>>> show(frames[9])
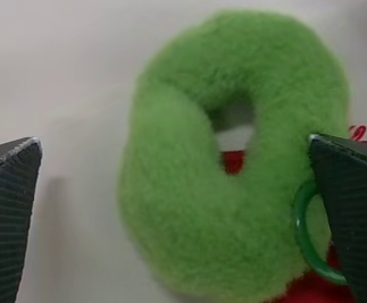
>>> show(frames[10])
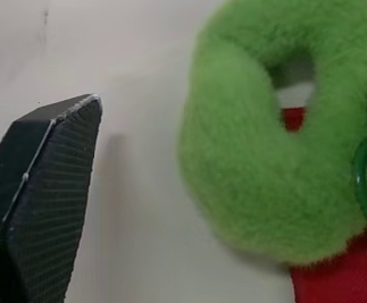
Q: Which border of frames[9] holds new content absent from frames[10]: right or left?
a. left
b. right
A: b.
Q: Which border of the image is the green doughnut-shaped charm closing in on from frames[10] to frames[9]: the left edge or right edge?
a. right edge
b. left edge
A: b.
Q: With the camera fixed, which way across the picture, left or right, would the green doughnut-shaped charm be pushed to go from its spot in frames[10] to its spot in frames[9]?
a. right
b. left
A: b.
